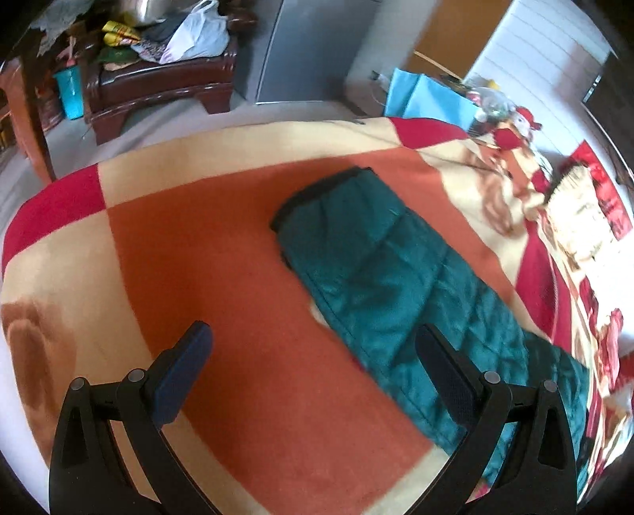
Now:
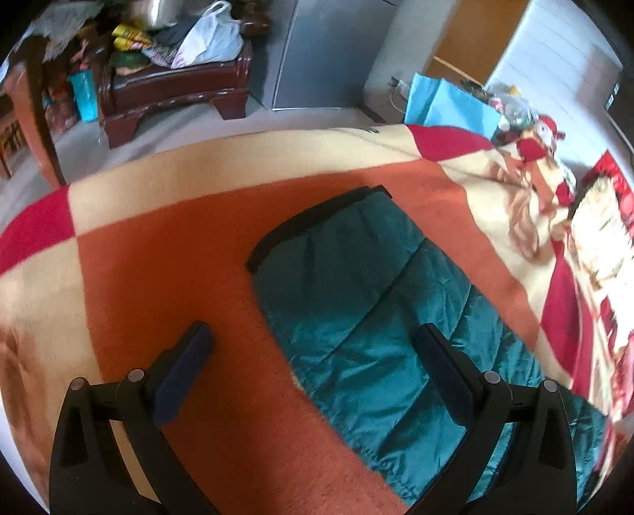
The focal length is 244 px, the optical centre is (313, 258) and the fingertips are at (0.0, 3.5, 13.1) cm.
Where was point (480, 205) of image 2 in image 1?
[454, 185]
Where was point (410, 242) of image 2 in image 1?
[395, 208]
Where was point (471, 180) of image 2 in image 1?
[447, 164]
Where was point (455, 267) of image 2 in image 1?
[432, 229]
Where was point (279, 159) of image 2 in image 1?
[281, 145]
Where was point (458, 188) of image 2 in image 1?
[435, 171]
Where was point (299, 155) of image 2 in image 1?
[298, 142]
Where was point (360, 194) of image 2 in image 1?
[353, 172]
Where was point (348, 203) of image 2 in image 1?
[346, 178]
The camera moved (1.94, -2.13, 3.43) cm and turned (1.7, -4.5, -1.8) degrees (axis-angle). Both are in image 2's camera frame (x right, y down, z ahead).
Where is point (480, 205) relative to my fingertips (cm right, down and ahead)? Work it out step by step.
Match in image 1: (454, 185)
Lens distortion: too large to triangulate
Depth by eye ≈ 22.5 cm
Right of the camera ≈ 19.0 cm
Down from the camera ≈ -6.1 cm
From the fingertips = (right, down, depth) - fingertips = (19.0, -6.1, 22.5) - (0.0, 3.5, 13.1) = (19.0, -9.6, 9.4) cm
Between the fingers? no
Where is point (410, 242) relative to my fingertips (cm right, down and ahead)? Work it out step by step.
Match in image 1: (395, 208)
Lens distortion: too large to triangulate
Depth by eye ≈ 13.6 cm
Right of the camera ≈ 5.7 cm
Down from the camera ≈ -1.0 cm
From the fingertips = (right, down, depth) - fingertips = (5.7, -1.0, 13.6) - (0.0, 3.5, 13.1) = (5.7, -4.5, 0.5) cm
Between the fingers? no
